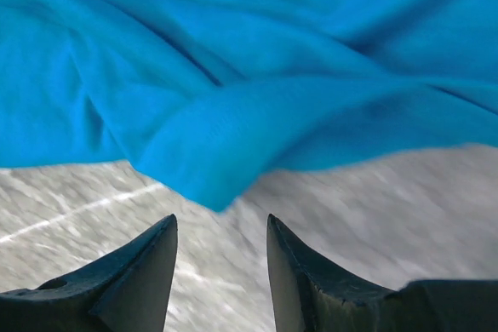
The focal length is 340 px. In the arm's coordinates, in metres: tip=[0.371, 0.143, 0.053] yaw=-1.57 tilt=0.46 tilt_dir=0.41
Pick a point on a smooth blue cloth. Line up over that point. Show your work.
Smooth blue cloth: at (207, 74)
Where the gripper would land: (236, 187)
Offset right in the image ≈ -0.011 m
Offset up in the image ≈ 0.060 m
Image right, in the arm's axes = (cos(yaw), sin(yaw)) = (cos(-1.57), sin(-1.57)) = (0.001, -1.000)
Image up, in the arm's axes = (-sin(yaw), cos(yaw)) = (1.000, 0.001)
Move = offset right * image right + offset up * image up = -0.011 * (0.001, -1.000) + 0.060 * (1.000, 0.001) = (0.060, 0.011) m
Goal = tip + move = (0.371, 0.143) + (0.060, 0.011) = (0.431, 0.154) m
Distance to move = sqrt(0.060^2 + 0.011^2) = 0.061 m
Lined up already (within 0.02 m)? 0.061 >= 0.02, so no
